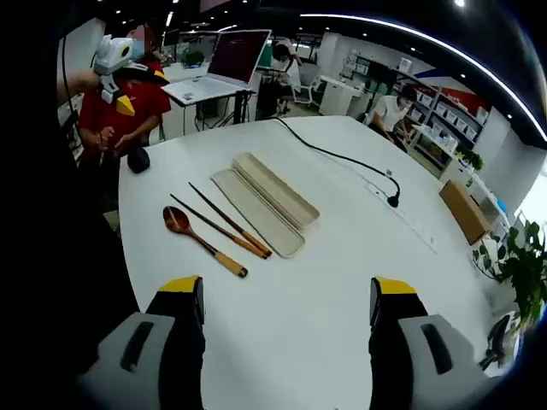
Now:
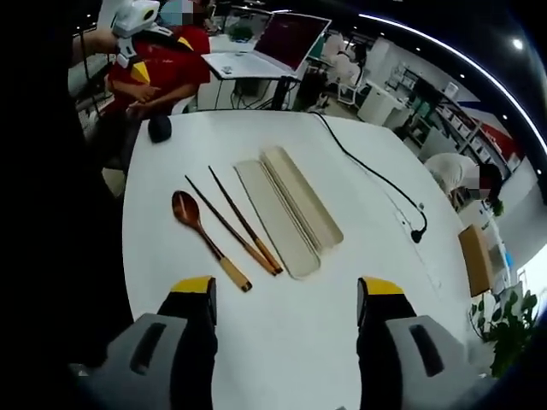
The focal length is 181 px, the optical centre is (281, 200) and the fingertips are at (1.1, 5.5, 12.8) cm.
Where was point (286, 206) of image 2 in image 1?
[263, 200]
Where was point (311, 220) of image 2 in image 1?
[288, 207]
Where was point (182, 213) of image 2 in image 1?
[174, 224]
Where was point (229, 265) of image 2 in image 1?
[223, 257]
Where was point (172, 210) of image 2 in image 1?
[165, 224]
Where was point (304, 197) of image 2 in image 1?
[278, 190]
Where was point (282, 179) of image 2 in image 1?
[255, 180]
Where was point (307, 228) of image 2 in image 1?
[285, 214]
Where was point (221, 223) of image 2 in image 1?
[209, 225]
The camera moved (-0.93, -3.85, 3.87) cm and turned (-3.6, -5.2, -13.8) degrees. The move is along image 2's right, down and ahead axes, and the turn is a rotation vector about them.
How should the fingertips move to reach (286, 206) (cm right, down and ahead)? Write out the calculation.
Same point in image 1: (263, 200)
Lens distortion: small
Corrected for the turn = (263, 200) rotated by (3.6, 5.2, 13.8) degrees = (281, 186)
Parallax in y = 186 - 206 = -20 px
Pixels from centre = 186 - 200 = -14 px
Depth = (focal length · move down - pixels from centre · move ahead) / parallax = (181 · (-3.85) - (-14) · 3.87) / (-20) = (-696.85 - (-54.18)) / (-20) = -642.67 / (-20) = 32.1 cm
Right of the camera = (x - centre x) · depth / focal length = (286 - 281) · 32.1 / 181 = 0.9 cm
Down from the camera = (y - centre y) · depth / focal length = (206 - 200) · 32.1 / 181 = 1.1 cm
Offset = (right, down, depth) - fingertips = (0.9, 1.1, 32.1) - (1.1, 5.5, 12.8) = (-0.2, -4.4, 19.3) cm
Between the fingers? no
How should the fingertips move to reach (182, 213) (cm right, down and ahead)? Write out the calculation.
Same point in image 1: (174, 224)
Lens distortion: too large to triangulate
Depth ≈ 24.0 cm
Right of the camera ≈ -14.8 cm
Down from the camera ≈ 2.0 cm
Offset = (right, down, depth) - fingertips = (-14.8, 2.0, 24.0) - (1.1, 5.5, 12.8) = (-15.9, -3.5, 11.2) cm
Between the fingers? no
